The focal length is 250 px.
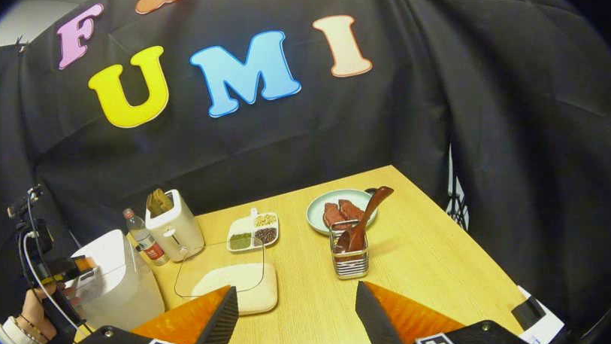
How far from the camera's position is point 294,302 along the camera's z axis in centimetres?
42.5

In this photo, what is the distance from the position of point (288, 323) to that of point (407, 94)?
0.902 meters

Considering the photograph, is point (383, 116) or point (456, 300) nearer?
point (456, 300)

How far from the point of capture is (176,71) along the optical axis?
27.04 inches

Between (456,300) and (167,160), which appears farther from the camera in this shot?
(167,160)

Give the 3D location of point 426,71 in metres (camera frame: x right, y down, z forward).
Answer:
(0.454, -0.433, 0.749)

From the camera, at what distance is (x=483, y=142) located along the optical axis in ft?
2.104

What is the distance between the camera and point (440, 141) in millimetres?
826

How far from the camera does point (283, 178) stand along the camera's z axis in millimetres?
915

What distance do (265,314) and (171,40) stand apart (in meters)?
0.975

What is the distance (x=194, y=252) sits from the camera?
612 mm

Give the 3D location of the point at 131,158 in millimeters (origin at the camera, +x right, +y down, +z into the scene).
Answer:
(-653, -72, 737)

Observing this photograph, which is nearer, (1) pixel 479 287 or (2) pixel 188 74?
(1) pixel 479 287

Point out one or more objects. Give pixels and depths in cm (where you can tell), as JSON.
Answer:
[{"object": "wooden spoon", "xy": [367, 214], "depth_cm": 45.2}, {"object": "wire chopstick holder", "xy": [349, 260]}]

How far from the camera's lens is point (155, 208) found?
57.6cm

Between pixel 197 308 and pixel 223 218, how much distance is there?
0.719 m

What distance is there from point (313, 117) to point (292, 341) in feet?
2.533

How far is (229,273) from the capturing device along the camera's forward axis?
0.519 meters
